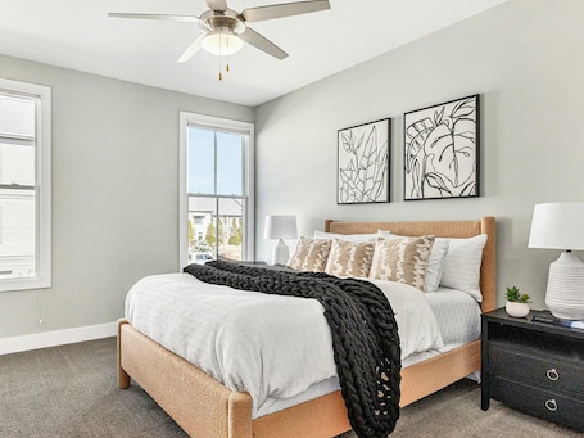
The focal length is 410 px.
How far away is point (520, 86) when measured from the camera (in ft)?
10.0

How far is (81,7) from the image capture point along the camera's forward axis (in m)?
2.83

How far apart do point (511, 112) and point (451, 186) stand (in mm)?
649

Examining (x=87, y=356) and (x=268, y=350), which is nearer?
(x=268, y=350)

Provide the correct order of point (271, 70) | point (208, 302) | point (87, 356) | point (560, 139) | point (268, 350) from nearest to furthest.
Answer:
1. point (268, 350)
2. point (208, 302)
3. point (560, 139)
4. point (87, 356)
5. point (271, 70)

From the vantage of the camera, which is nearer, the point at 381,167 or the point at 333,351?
the point at 333,351

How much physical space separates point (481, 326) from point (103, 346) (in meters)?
3.23

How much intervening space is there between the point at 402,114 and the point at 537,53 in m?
1.05

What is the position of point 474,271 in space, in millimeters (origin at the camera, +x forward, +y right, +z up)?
(3076, 1278, -378)

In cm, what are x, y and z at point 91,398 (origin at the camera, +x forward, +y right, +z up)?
(260, -135, -121)

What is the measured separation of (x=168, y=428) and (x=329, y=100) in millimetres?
3441

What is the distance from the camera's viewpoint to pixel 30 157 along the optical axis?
3699 millimetres

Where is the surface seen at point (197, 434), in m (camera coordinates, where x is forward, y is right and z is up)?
(1.86, -0.45, -1.01)

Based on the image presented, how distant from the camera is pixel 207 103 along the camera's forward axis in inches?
195

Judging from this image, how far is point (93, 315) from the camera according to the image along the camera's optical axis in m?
4.01

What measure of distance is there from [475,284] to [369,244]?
78 centimetres

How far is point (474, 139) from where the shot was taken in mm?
3242

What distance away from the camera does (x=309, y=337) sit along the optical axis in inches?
73.7

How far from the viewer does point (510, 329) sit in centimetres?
285

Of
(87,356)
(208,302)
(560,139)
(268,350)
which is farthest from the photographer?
(87,356)

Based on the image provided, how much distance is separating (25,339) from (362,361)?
3251 millimetres

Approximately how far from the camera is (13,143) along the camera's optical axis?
3.62m
